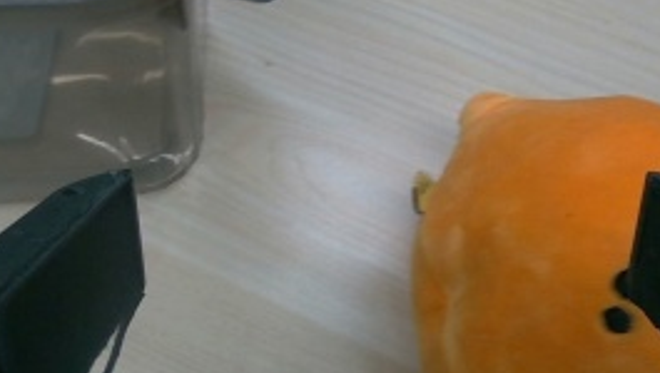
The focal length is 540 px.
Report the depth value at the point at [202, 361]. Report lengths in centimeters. around 20.7 centimeters
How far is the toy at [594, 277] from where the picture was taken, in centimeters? around 12.5 centimeters
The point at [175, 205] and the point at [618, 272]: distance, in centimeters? around 17.4 centimeters
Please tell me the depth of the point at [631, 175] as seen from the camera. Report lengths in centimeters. around 13.6 centimeters
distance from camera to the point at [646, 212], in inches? around 3.4 inches
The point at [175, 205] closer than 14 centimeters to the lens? nope
